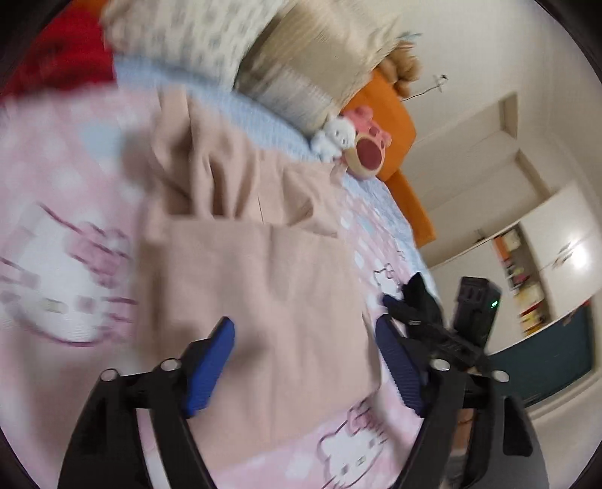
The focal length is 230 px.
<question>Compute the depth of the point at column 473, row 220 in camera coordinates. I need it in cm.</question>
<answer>204.4 cm from the camera.</answer>
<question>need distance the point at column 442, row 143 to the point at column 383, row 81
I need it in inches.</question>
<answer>Best guess: 53.1 in.</answer>
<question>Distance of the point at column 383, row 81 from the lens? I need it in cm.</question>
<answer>About 76.5 cm.</answer>
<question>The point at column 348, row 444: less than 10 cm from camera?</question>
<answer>No</answer>
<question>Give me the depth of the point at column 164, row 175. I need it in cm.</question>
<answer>About 19.6 cm from the camera.</answer>
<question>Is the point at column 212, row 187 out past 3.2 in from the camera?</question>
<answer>Yes</answer>
